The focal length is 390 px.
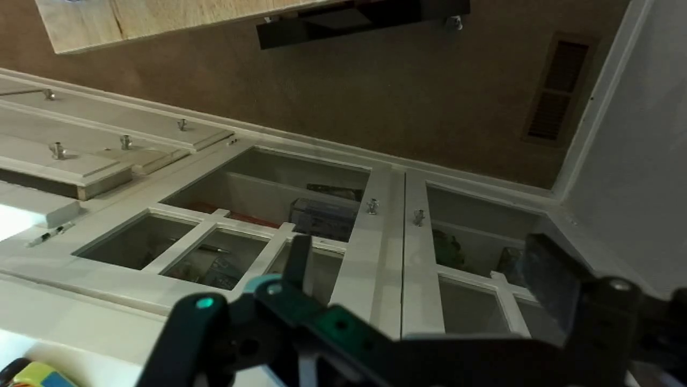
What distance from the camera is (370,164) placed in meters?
1.25

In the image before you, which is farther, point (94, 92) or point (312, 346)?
point (94, 92)

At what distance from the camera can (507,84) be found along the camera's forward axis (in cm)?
124.0

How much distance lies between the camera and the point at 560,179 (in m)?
1.31

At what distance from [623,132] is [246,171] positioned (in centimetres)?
104.6

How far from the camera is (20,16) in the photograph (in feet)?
4.49

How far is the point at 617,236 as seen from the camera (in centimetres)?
99.0

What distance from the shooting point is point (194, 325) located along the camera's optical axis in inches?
3.87

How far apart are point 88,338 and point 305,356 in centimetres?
41.0

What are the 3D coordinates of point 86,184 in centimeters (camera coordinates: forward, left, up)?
(70.5, 46.4, 2.2)

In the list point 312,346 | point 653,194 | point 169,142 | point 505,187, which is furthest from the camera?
point 505,187

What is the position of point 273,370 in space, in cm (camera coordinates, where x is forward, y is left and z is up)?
(11.3, 2.1, -5.0)

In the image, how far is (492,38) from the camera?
1192mm

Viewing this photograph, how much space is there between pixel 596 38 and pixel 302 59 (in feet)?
2.90

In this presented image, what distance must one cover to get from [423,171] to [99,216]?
0.93 metres

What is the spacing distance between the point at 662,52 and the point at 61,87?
72.22 inches

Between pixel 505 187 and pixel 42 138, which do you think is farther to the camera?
pixel 505 187

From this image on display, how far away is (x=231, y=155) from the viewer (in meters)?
1.11

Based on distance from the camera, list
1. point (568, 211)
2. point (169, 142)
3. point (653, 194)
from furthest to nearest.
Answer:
point (568, 211), point (169, 142), point (653, 194)

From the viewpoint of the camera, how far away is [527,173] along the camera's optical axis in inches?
52.91

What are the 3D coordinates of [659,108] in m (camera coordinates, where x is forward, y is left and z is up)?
(0.933, -0.741, 0.207)

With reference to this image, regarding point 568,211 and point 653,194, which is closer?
point 653,194

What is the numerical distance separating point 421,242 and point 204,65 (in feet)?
3.26
